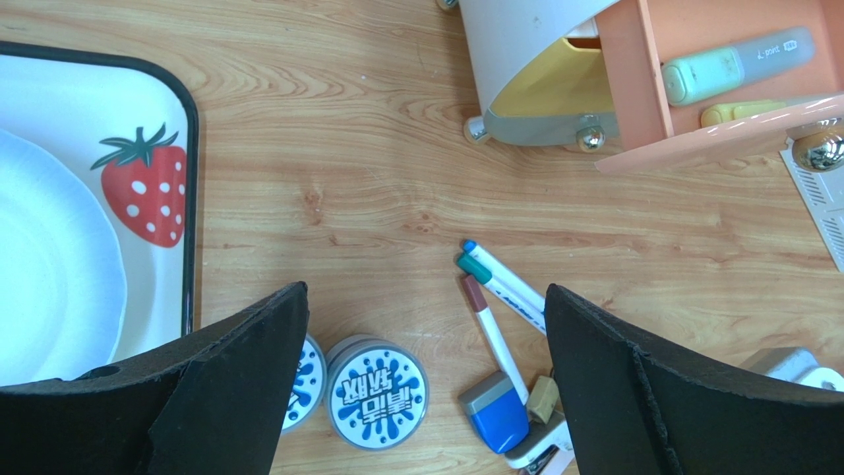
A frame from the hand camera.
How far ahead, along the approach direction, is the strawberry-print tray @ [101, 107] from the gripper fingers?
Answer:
17.2 cm
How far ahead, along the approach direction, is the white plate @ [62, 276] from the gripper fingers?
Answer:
6.0 cm
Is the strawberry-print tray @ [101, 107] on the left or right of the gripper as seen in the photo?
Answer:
left
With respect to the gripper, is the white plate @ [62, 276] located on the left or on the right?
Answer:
left
